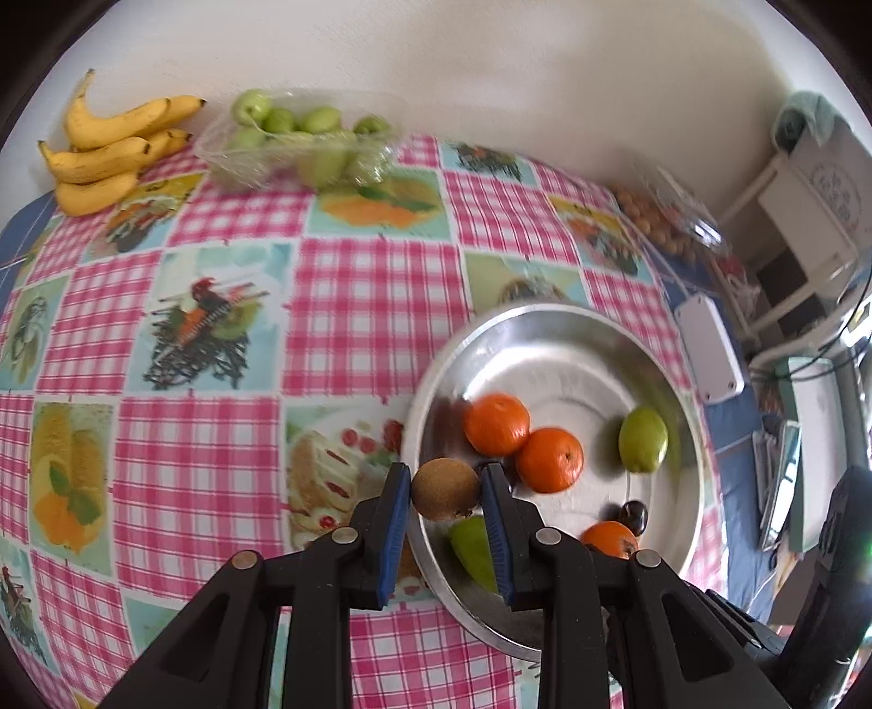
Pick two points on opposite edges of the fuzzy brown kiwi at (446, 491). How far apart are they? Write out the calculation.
True size ≈ 2.4 cm
Edge pixels: (444, 457), (448, 521)
Apparent size = sqrt((448 - 444)^2 + (521 - 457)^2) = 64 px
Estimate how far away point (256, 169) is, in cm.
19.5
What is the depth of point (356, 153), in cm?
20.7
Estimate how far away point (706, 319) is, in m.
0.273
